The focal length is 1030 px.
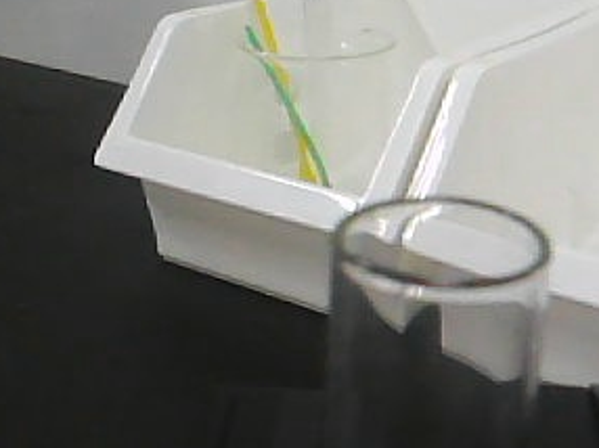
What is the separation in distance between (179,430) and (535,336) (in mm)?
321

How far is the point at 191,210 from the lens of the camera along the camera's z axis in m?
0.465

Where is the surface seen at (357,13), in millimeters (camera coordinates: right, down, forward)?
(32, -117, 573)

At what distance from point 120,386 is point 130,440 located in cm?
4.0

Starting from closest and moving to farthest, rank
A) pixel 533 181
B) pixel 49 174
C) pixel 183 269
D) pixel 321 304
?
pixel 533 181, pixel 321 304, pixel 183 269, pixel 49 174

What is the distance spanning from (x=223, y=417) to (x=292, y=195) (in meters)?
0.309

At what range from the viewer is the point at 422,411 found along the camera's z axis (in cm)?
9.0

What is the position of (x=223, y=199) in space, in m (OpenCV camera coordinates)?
(-0.031, -0.010, 0.432)

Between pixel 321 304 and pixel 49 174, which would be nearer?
pixel 321 304

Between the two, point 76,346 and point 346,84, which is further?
point 346,84

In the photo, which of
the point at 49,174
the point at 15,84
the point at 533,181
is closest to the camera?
the point at 533,181

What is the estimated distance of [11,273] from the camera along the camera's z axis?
0.538m

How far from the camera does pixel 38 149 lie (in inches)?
28.44

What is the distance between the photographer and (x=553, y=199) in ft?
1.415

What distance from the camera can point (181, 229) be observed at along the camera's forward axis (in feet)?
1.572

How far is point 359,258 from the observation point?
96mm

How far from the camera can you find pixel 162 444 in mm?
392

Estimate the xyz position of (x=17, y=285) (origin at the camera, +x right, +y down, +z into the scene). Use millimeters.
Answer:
(-135, 30, 522)

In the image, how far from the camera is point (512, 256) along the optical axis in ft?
0.338

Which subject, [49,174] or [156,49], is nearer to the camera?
[156,49]

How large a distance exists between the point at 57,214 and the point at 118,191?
0.146 ft

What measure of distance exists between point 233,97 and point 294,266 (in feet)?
0.332

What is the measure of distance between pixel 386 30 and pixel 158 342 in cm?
23.1
